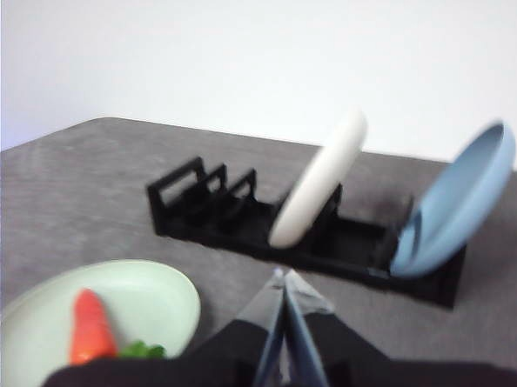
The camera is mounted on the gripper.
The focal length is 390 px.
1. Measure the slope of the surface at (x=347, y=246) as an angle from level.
1 degree.
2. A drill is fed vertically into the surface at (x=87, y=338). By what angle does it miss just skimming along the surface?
81 degrees.
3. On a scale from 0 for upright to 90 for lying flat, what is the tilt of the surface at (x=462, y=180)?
16 degrees.
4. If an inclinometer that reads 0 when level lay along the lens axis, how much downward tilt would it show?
28 degrees.
